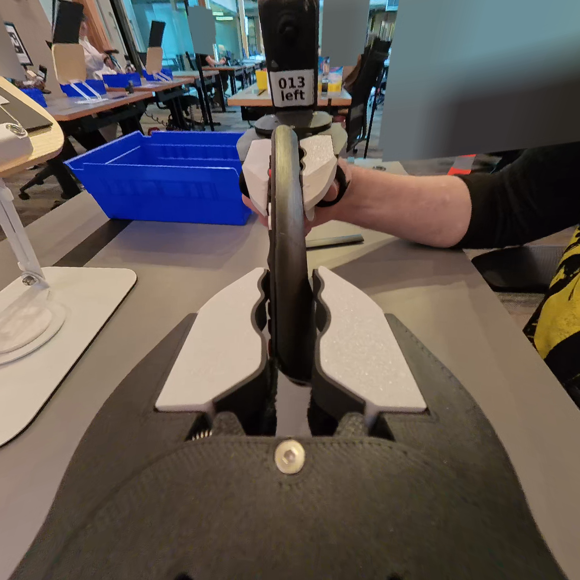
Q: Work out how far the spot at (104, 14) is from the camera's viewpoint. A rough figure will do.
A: 472 centimetres
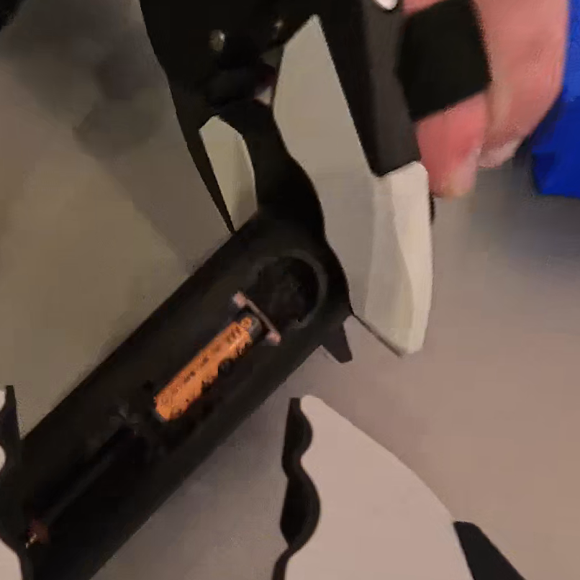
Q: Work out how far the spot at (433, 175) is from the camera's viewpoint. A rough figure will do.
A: 19 centimetres
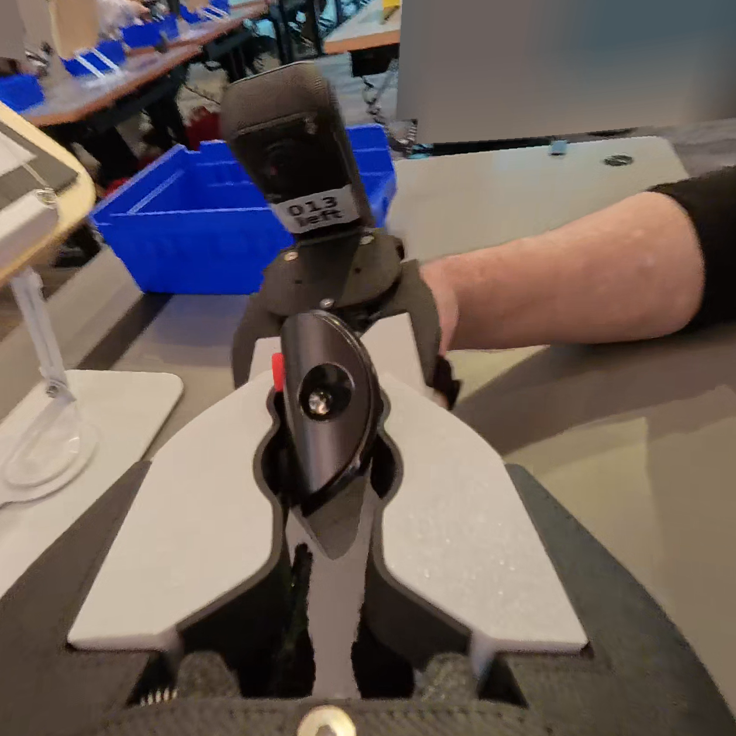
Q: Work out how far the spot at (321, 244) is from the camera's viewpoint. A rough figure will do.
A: 25 centimetres
